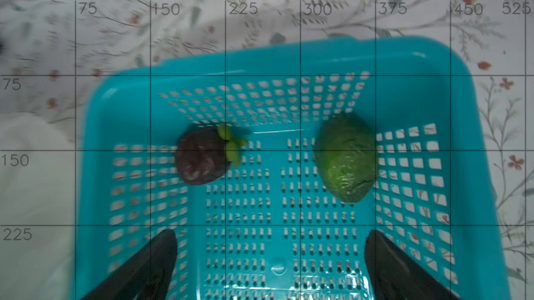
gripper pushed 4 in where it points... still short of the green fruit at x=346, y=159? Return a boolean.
false
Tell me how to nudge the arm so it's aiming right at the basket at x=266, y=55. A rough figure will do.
0 in left and 3 in up
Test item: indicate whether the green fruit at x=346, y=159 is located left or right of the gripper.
right
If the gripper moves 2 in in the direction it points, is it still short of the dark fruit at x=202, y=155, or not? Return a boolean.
true
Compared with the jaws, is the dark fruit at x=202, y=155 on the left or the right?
left
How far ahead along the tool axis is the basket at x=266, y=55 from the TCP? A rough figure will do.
3 in
